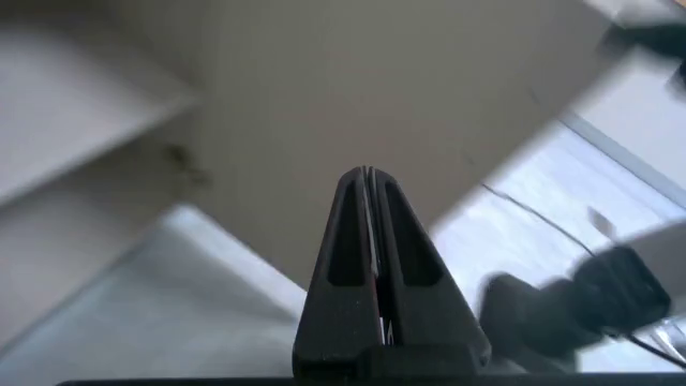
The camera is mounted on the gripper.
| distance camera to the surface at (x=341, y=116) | 40.9 cm |
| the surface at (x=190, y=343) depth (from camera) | 67.4 cm |
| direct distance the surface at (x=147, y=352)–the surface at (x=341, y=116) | 57.0 cm |
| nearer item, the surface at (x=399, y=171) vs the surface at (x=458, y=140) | The surface at (x=458, y=140) |
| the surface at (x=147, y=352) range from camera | 63.6 cm |
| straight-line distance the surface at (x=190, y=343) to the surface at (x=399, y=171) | 54.6 cm |
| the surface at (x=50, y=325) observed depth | 59.4 cm |
